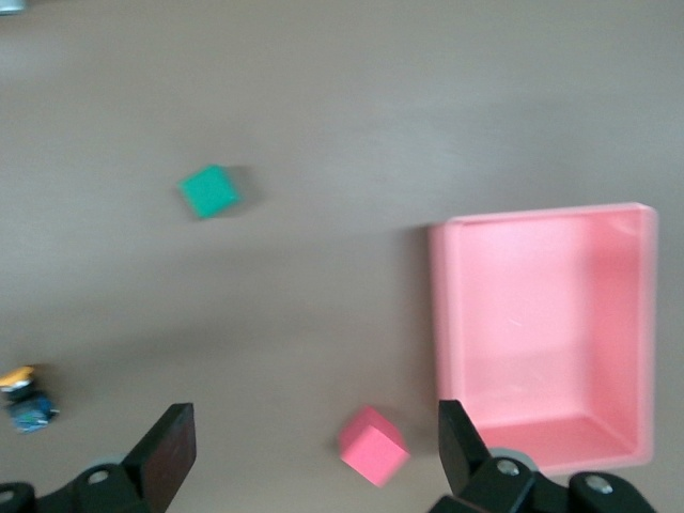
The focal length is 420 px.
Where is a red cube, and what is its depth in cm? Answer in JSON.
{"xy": [375, 447], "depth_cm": 52.4}
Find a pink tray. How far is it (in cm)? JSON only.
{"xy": [546, 230], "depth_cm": 56.4}
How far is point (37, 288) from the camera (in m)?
0.529
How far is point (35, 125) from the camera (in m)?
0.506
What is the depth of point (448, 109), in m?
0.537
